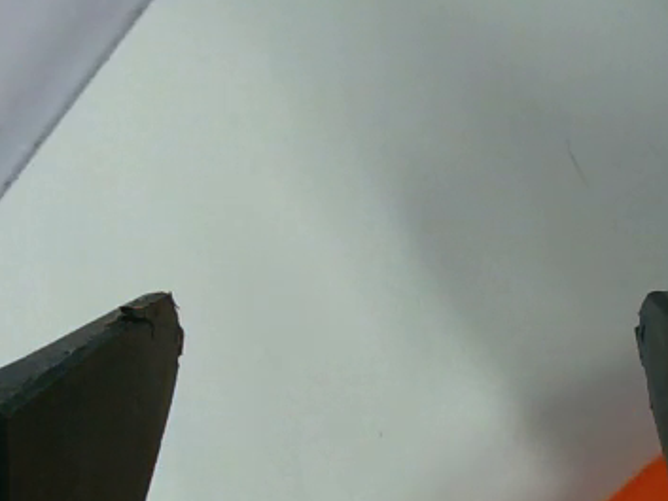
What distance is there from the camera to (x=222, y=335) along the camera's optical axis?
1.027 feet

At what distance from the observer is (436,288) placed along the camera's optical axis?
0.257m

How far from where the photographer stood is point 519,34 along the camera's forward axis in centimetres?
23.6

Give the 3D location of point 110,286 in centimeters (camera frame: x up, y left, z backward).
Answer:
(-1.4, 9.1, -35.0)

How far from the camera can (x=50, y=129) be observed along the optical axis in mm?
373

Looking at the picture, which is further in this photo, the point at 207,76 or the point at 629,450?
the point at 207,76

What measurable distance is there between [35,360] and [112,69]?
255 mm

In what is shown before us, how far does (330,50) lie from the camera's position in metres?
0.278

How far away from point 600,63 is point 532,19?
0.025m

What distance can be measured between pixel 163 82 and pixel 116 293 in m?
0.089

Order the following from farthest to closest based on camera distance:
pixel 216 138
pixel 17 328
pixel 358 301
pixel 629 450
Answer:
pixel 17 328, pixel 216 138, pixel 358 301, pixel 629 450

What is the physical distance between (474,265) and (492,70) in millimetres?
59

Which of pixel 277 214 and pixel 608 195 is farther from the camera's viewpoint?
pixel 277 214

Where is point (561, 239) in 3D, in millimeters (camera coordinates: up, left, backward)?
(3, -66, -231)

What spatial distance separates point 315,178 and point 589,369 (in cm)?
11.3

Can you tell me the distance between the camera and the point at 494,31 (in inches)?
9.46

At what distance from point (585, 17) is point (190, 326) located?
0.611ft

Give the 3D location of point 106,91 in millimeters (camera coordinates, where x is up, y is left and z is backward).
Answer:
(67, 94, -349)

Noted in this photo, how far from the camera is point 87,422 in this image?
11.4 centimetres

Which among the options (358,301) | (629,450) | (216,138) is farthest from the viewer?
(216,138)

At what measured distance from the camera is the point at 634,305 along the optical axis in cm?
21.9

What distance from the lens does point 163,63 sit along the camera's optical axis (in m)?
0.328

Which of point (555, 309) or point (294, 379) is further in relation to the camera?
point (294, 379)
